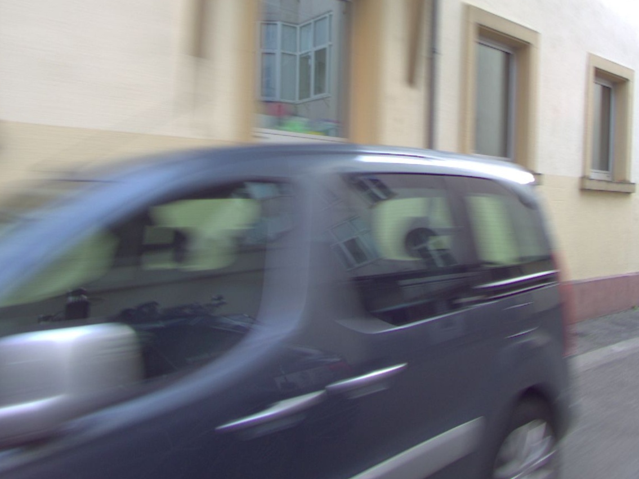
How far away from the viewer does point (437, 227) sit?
257 centimetres

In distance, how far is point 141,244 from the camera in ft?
9.46

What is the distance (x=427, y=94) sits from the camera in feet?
17.4

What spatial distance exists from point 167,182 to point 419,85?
13.8 ft

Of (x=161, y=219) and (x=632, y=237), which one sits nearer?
(x=161, y=219)

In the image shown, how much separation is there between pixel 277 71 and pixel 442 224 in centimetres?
362

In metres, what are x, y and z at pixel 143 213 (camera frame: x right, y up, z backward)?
(-0.47, 0.07, -1.50)

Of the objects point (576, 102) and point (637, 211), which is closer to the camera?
point (576, 102)

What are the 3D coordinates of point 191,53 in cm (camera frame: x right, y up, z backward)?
(-90, 125, -384)

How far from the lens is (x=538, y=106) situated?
21.3ft

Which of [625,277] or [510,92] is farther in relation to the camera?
[625,277]

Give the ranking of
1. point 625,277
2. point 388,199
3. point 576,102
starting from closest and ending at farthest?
point 388,199, point 576,102, point 625,277

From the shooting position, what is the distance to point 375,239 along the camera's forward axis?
2686mm

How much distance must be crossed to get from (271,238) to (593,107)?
5783 mm

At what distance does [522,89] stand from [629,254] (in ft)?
11.0

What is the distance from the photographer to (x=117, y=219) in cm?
139

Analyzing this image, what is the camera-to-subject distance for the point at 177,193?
1.49 metres

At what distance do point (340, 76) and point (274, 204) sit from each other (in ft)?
11.9

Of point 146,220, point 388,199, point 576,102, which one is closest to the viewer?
point 146,220

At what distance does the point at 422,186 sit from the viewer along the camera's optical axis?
223 cm

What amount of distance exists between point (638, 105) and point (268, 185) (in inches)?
327

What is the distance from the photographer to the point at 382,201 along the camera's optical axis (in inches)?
85.0

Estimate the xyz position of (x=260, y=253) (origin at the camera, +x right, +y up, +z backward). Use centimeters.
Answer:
(-35, -8, -332)
